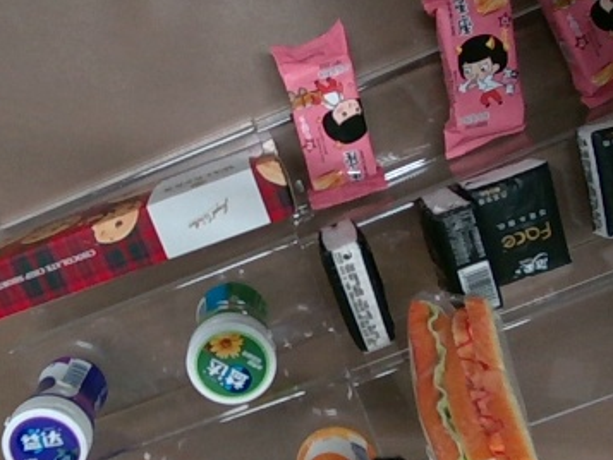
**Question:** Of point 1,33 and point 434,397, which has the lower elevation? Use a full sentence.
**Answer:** The one that's lower is point 1,33.

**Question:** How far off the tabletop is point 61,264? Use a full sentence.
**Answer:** Measured up from the tabletop, point 61,264 is at 11.1 centimetres.

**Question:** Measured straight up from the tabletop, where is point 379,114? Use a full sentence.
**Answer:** Measured up from the tabletop, point 379,114 is at 0.0 centimetres.

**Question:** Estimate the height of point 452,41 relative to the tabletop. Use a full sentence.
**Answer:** Measured up from the tabletop, point 452,41 is at 6.5 centimetres.

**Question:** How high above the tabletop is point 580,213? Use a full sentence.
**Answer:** Point 580,213 is 7.8 centimetres above the tabletop.

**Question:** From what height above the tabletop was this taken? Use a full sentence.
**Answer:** The camera is 54.1 centimetres above the tabletop.

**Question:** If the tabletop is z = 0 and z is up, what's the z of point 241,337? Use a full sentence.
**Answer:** Measured up from the tabletop, point 241,337 is at 17.0 centimetres.

